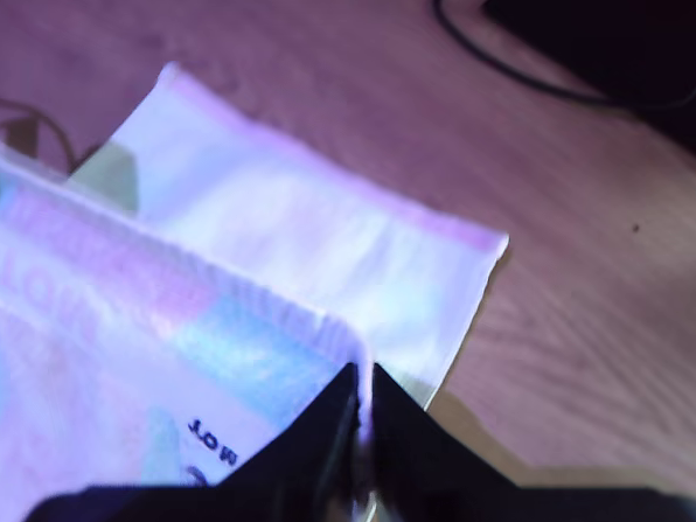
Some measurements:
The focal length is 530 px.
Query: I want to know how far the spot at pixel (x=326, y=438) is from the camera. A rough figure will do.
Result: 0.09 m
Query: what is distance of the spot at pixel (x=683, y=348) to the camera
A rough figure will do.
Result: 0.26 m
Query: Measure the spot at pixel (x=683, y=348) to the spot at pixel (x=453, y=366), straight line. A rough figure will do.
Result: 0.12 m
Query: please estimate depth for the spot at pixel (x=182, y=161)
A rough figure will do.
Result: 0.31 m
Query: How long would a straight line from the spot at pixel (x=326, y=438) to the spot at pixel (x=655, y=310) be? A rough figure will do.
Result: 0.24 m
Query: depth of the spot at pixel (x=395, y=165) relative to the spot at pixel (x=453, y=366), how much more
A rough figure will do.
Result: 0.05 m
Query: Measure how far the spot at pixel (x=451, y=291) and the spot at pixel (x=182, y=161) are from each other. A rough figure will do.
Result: 0.17 m
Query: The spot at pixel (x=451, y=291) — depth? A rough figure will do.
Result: 0.28 m
